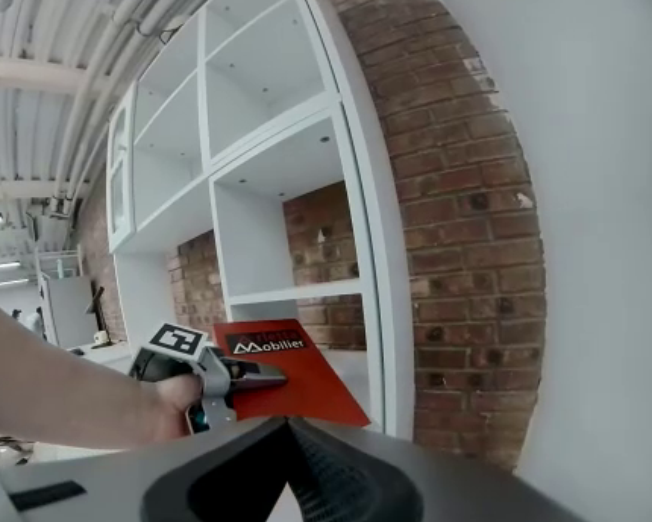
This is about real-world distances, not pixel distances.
**Question:** How much is the distance from the spot at pixel <223, 131> to the spot at pixel <308, 166>?
**Answer:** 21.3 cm

**Question:** Depth estimate for the book, please.
**Answer:** The book sits about 29.8 cm away.

**Question:** Which is closer: the spot at pixel <150, 129>, the spot at pixel <372, 292>?
**Answer:** The spot at pixel <372, 292> is nearer.

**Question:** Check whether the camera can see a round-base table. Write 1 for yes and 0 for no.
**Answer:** 0

